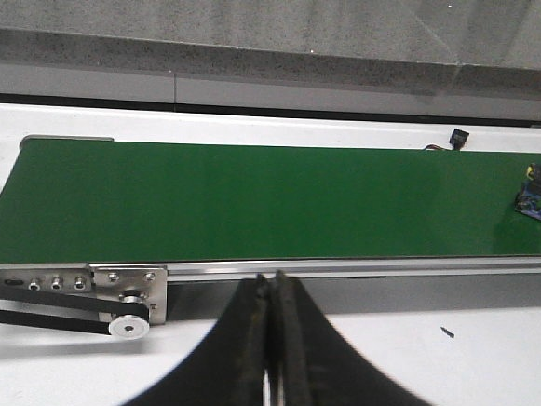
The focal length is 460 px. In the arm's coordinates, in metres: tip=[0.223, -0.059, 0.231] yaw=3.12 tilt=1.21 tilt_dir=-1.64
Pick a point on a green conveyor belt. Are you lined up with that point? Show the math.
Green conveyor belt: pixel (80, 200)
Spot straight below the gripper: below the picture
Error right in the picture: about -0.126 m
Error up in the picture: about 0.210 m
Picture right, in the arm's axes = (cos(yaw), sin(yaw)) = (cos(3.12), sin(3.12)) = (-1.000, 0.022)
Picture up, in the arm's axes = (-sin(yaw), cos(yaw)) = (-0.022, -1.000)
Move = error right * picture right + error up * picture up = -0.126 * (-1.000, 0.022) + 0.210 * (-0.022, -1.000) = (0.121, -0.213) m
Goal = tip + move = (0.223, -0.059) + (0.121, -0.213) = (0.344, -0.272) m
Distance to move = sqrt(0.121^2 + (-0.213)^2) = 0.245 m
Lined up (within 0.02 m)? 0.245 >= 0.02, so no
